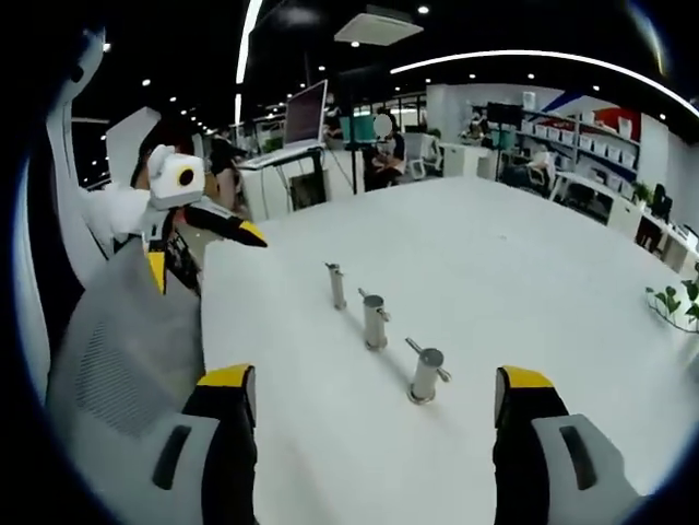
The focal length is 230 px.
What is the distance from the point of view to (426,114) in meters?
4.82

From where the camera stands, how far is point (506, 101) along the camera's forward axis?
344.2cm

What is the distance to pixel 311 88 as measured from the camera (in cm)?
66.2

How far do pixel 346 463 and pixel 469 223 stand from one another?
532mm

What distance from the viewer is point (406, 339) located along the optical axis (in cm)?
23.2

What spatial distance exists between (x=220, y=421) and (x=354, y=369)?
7.01 inches

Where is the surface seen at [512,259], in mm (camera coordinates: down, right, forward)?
(-14, 281, 373)

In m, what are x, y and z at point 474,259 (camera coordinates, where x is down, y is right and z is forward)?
(-0.014, 0.197, 0.381)

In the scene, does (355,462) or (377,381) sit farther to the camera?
(377,381)

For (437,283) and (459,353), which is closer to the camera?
(459,353)

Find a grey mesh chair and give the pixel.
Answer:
(120, 361)

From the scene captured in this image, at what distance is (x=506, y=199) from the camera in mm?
691

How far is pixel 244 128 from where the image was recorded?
408.8cm

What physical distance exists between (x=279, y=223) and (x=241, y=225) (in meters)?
0.32

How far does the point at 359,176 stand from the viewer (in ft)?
7.35

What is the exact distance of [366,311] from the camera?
0.22 m

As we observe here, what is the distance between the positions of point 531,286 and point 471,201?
0.42 meters

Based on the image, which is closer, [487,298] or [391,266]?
[487,298]
